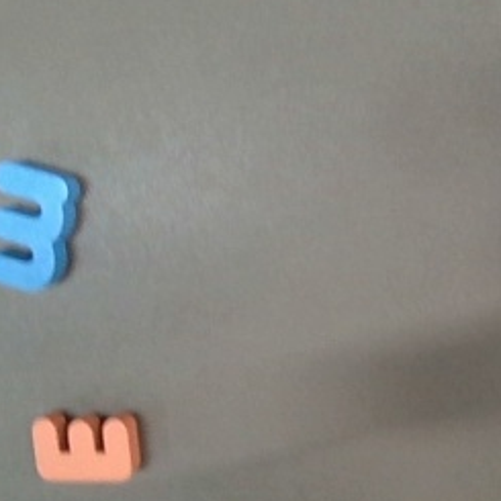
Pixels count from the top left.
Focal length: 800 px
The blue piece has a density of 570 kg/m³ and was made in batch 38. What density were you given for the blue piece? 570 kg/m³
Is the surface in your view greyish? Yes, it's greyish
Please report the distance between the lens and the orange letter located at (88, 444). Around 0.244 m
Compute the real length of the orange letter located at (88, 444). Around 0.035 m
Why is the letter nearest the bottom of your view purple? It isn't purple; the letter nearest the bottom is orange.
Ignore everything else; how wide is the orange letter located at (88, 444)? Around 0.022 m
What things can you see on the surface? A blue letter and an orange letter
